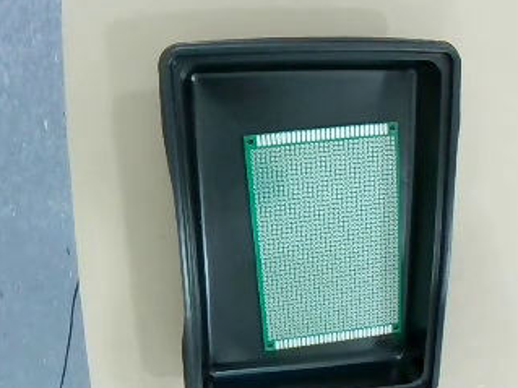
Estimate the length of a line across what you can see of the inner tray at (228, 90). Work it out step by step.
Actual size ≈ 13.3 cm
Edges: (179, 232), (451, 213)
Size in the image = sqrt((451 - 179)^2 + (232 - 213)^2) = 273 px
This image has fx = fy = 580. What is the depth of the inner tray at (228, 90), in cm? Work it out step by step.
Depth = focal length * actual size / size in the image = 580 * 13.3 / 273 = 28.3 cm
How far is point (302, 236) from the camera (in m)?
0.303
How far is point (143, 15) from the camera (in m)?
0.261
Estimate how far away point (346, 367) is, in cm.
32.7
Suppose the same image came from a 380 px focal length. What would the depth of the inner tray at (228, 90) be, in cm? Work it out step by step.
Depth = focal length * actual size / size in the image = 380 * 13.3 / 273 = 18.5 cm
